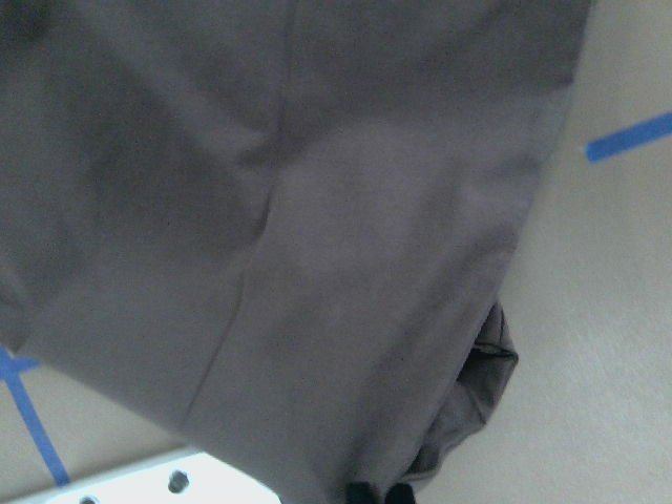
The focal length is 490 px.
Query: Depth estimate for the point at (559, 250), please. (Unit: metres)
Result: 0.226 metres.
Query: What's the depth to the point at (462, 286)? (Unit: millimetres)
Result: 208 millimetres.
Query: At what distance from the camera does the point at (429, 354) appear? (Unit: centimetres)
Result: 20.5 centimetres.
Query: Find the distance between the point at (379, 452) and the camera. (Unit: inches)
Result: 7.6 inches.
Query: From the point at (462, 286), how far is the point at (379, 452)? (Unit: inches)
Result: 3.0 inches.
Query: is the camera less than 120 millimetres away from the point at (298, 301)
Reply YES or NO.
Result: NO.
